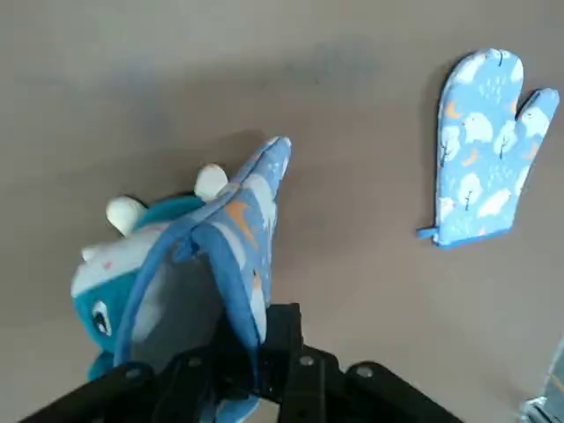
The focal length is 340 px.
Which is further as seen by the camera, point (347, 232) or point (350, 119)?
point (347, 232)

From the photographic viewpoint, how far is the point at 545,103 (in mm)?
430

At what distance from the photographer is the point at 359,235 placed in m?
0.48

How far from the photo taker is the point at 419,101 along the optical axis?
40.7 centimetres

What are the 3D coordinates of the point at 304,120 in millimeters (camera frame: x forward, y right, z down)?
(386, 22, -107)

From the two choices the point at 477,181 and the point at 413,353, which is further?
the point at 413,353

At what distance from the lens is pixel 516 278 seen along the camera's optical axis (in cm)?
59.4

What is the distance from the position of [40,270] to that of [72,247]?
1.93 inches

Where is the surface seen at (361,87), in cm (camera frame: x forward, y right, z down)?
(38.4, 8.7, -14.4)

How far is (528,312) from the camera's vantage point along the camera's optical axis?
0.65 meters

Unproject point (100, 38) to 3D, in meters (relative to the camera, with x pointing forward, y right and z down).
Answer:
(0.308, -0.168, -0.161)

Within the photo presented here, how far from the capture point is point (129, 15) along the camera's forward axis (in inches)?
12.02

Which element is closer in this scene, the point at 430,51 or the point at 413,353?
the point at 430,51

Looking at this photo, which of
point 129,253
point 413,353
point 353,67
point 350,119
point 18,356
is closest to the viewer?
point 129,253

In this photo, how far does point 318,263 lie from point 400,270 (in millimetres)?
138

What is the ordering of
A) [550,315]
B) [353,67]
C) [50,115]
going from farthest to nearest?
1. [550,315]
2. [353,67]
3. [50,115]

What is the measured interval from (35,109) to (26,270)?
0.19m

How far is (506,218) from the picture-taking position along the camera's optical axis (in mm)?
502

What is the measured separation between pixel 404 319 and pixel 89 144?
1.725 ft

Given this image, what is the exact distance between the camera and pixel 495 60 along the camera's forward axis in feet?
1.25

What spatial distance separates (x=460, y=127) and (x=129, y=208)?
0.40 metres

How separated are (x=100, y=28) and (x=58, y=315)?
13.31 inches

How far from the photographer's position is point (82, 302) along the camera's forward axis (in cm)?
25.7
